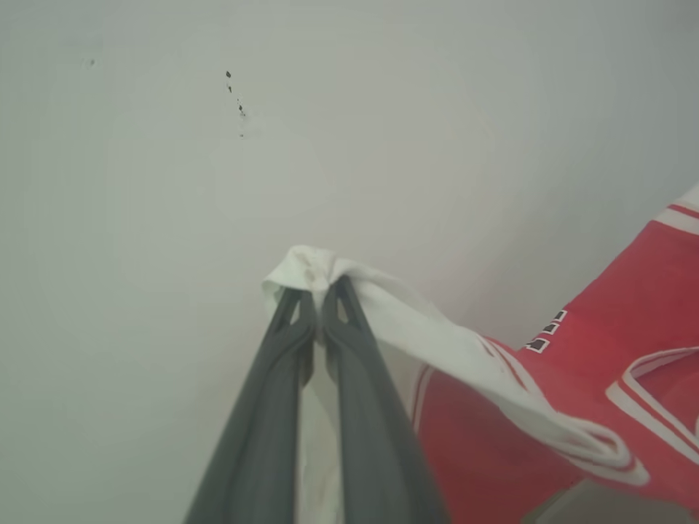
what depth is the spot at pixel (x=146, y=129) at Looks like 0.282 meters.
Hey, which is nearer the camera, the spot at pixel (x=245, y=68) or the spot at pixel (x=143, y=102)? Going with the spot at pixel (x=143, y=102).
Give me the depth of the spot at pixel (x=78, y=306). It's roughly 0.313 meters from the lens.
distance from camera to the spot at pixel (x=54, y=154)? The camera is 0.245 meters from the spot at pixel (x=54, y=154).
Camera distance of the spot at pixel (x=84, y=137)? It's roughly 0.249 meters from the lens.
